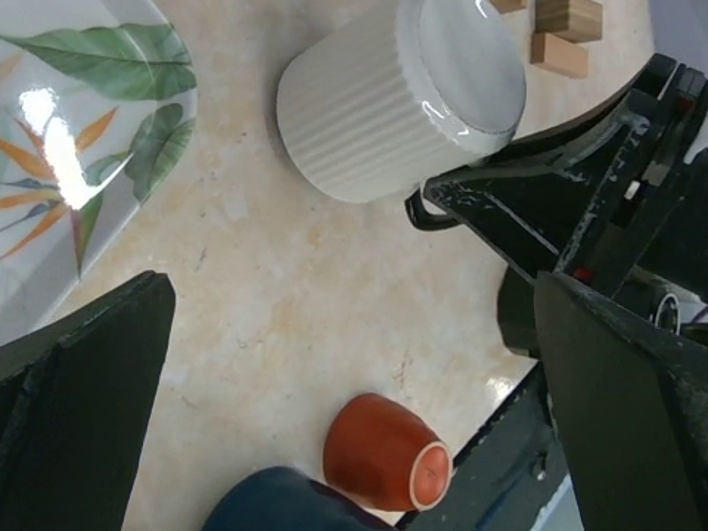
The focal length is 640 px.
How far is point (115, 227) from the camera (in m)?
0.261
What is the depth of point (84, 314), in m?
0.112
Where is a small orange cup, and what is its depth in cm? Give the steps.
Position in the image: (385, 456)
Opposite edges: (329, 429), (447, 488)
Size in pixels = √((447 - 329)² + (488 - 429)²) = 132 px
Actual size ≈ 7.4 cm
Distance = focal length × actual size / size in pixels = 640 × 7.4 / 132 = 35.9 cm
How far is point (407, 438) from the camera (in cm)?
35.7
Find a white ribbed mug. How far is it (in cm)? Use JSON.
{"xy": [403, 95], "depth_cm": 27.9}
